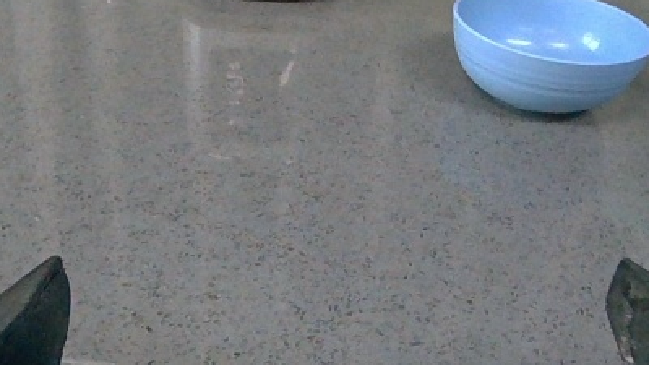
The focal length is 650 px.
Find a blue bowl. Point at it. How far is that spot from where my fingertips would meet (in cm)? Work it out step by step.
Where the fingertips would meet: at (329, 282), depth ≈ 10.2 cm
Blue bowl: at (567, 38), depth ≈ 49.1 cm
Ahead = object depth - fingertip depth = 49.1 - 10.2 = 38.9 cm
Right of the fingertips ≈ 21.5 cm
Down from the fingertips ≈ -10.4 cm
Straight-line distance = √(ahead² + right² + down²) = √(38.9² + 21.5² + (-10.4)²) = 45.6 cm
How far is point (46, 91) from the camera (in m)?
0.453
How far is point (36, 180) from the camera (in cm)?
36.2
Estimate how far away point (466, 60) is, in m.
0.444
